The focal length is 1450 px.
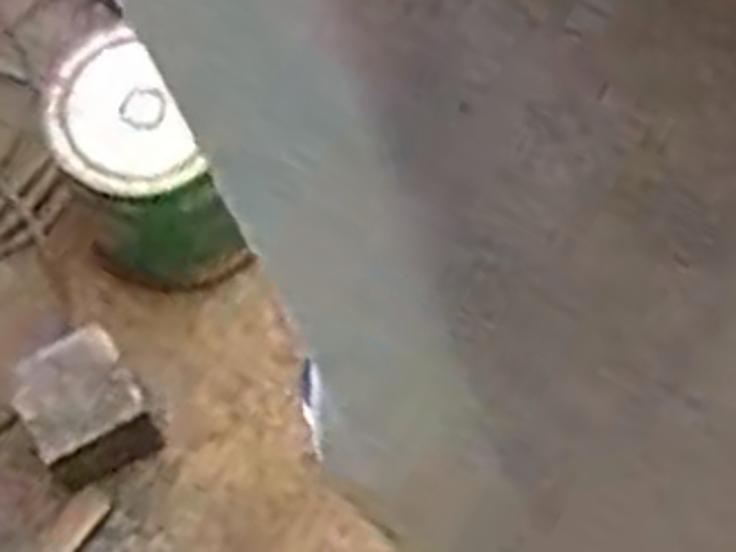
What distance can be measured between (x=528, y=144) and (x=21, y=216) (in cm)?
126.7

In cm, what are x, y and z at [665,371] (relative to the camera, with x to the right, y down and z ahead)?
(5.3, 1.7, 25.7)

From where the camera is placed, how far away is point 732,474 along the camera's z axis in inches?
10.45

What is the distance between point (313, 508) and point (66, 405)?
0.782ft

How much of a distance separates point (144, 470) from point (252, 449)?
100 millimetres

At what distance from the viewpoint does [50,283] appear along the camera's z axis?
146.3 centimetres

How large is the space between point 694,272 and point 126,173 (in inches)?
42.39

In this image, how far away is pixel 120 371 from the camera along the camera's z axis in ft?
4.254

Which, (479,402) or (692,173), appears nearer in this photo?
(692,173)

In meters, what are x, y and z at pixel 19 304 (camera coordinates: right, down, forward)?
(-0.340, 0.029, 1.447)

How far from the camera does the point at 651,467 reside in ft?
0.906

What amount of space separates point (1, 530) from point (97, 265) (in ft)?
0.992

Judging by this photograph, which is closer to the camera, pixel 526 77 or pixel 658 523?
pixel 526 77

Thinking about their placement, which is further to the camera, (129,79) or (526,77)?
(129,79)

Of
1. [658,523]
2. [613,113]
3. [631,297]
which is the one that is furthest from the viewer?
[658,523]

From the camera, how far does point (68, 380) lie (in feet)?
4.261

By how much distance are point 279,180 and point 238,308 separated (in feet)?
3.673

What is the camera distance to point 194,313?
1433mm

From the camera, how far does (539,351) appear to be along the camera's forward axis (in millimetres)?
269

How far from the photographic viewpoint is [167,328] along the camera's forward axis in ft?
4.725

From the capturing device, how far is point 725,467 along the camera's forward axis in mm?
265

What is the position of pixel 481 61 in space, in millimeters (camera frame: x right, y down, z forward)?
(18, -33, 229)

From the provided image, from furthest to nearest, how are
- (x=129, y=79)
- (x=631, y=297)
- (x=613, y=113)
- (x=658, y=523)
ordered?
(x=129, y=79) > (x=658, y=523) > (x=631, y=297) > (x=613, y=113)
